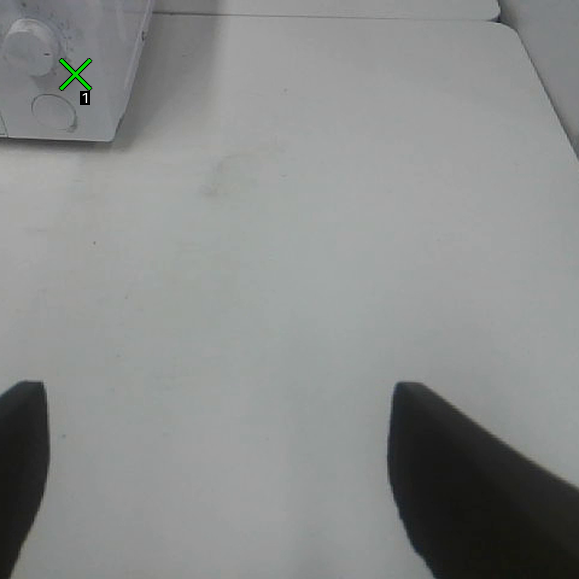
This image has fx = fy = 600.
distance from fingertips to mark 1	40.3 centimetres.
